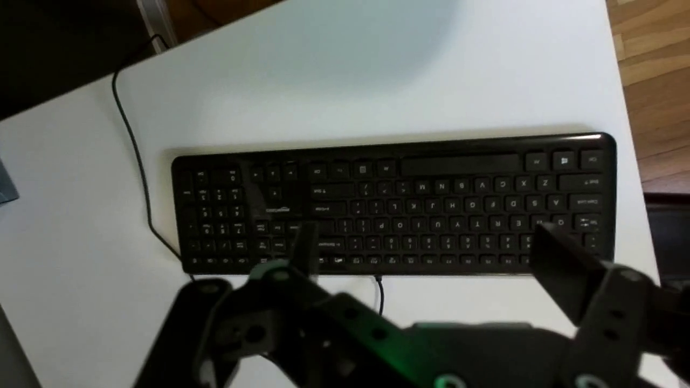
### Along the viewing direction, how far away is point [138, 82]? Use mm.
442 millimeters

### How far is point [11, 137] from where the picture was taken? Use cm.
48.9 centimeters

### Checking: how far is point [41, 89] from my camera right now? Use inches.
22.9 inches

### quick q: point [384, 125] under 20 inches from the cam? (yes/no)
yes

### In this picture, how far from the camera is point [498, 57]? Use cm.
37.0 centimeters

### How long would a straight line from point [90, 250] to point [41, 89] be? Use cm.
26.7 centimeters

